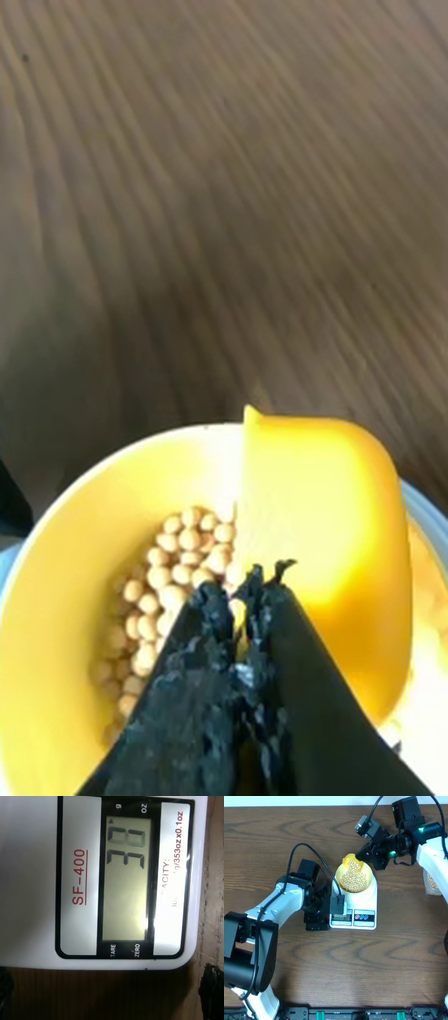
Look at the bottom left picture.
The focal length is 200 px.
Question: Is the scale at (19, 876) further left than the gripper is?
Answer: yes

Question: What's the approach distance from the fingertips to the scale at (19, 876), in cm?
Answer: 1.0cm

